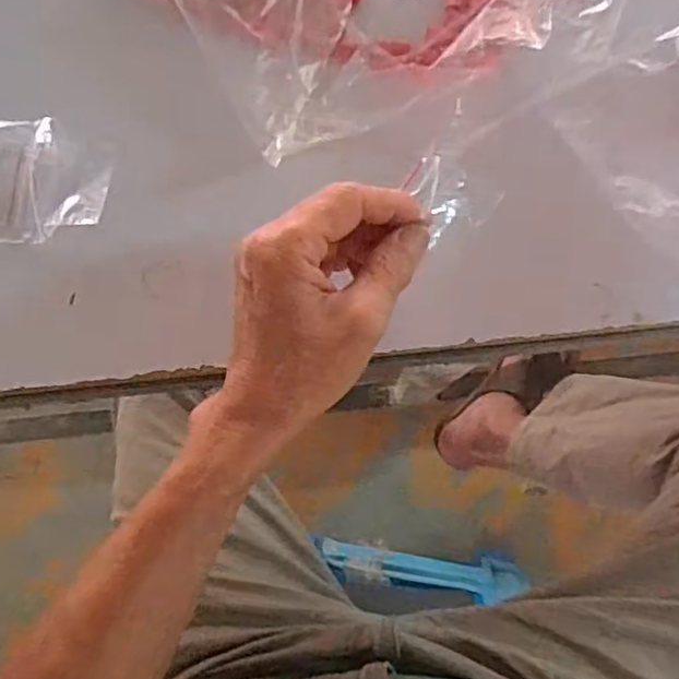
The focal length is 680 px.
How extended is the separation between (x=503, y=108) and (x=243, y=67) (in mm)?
152

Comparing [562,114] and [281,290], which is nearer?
[281,290]

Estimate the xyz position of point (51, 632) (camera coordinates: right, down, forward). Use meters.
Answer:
(-0.135, 0.138, 0.316)

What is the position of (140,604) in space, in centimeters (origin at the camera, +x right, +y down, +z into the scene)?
(-9.1, 12.1, 30.9)

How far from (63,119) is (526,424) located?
1.991ft

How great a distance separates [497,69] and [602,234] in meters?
0.110

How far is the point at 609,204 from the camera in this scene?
1.261ft

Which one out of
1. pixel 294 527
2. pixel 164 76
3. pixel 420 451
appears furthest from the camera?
pixel 420 451

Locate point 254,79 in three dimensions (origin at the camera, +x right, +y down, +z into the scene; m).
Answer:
(-0.050, -0.153, 0.402)

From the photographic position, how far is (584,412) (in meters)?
0.792

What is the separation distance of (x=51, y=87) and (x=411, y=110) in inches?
8.40

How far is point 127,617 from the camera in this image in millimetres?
308

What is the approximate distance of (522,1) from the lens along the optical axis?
0.371 meters

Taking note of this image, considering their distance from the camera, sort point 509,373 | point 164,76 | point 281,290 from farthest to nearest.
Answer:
point 509,373 > point 164,76 > point 281,290

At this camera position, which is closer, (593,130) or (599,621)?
(593,130)

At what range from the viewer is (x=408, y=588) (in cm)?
88.0

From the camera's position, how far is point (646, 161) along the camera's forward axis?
1.241 feet

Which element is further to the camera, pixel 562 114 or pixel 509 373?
pixel 509 373

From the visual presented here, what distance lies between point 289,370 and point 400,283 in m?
0.068

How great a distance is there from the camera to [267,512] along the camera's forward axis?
0.596 meters

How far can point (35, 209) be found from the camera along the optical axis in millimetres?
414

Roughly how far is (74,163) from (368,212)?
204 mm

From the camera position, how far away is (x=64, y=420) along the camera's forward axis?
1055 millimetres
